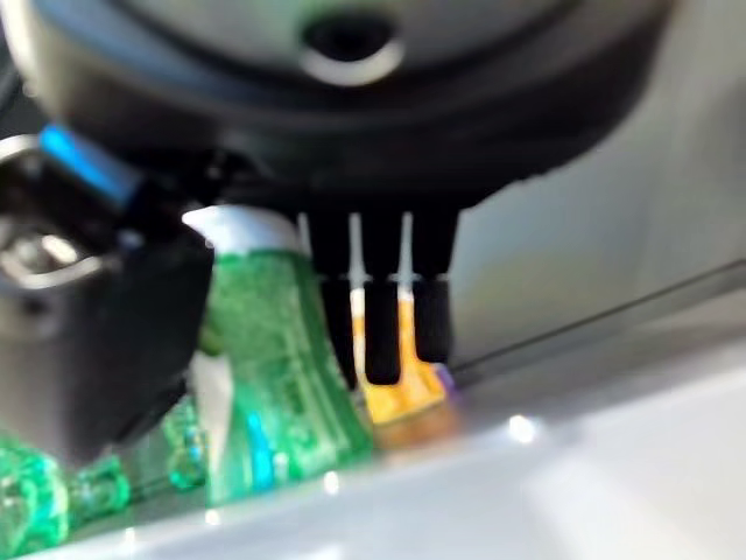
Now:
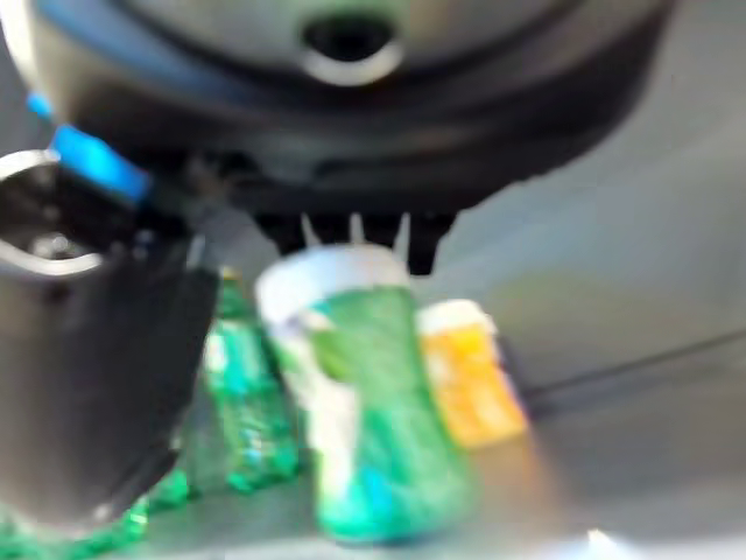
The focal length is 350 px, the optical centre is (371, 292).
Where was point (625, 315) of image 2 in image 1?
[539, 291]
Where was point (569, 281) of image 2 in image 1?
[490, 261]
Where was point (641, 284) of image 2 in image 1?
[552, 260]
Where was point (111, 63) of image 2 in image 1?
on the gripper
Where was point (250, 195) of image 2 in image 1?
on the gripper
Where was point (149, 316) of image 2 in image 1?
on the gripper
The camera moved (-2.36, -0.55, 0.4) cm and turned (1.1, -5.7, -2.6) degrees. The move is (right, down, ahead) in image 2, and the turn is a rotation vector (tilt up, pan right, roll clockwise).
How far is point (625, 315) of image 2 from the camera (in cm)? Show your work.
Same point in image 1: (539, 291)
Lens distortion: small
Corrected for the turn = (539, 291) rotated by (-1.1, 5.7, 2.6) degrees = (584, 307)
Shift in x = 584 - 625 = -41 px
Pixels from centre = 584 - 371 = 213 px
Depth = (focal length * move right - pixels from centre * move ahead) / shift = (350 * (-2.36) - 213 * 0.4) / (-41) = (-826 - 85.2) / (-41) = -911.2 / (-41) = 22.2 cm
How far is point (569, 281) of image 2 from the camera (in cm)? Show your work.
Same point in image 1: (490, 261)
Lens distortion: small
Corrected for the turn = (490, 261) rotated by (-1.1, 5.7, 2.6) degrees = (531, 273)
Shift in x = 531 - 569 = -38 px
Pixels from centre = 531 - 371 = 160 px
Depth = (focal length * move right - pixels from centre * move ahead) / shift = (350 * (-2.36) - 160 * 0.4) / (-38) = (-826 - 64) / (-38) = -890 / (-38) = 23.4 cm
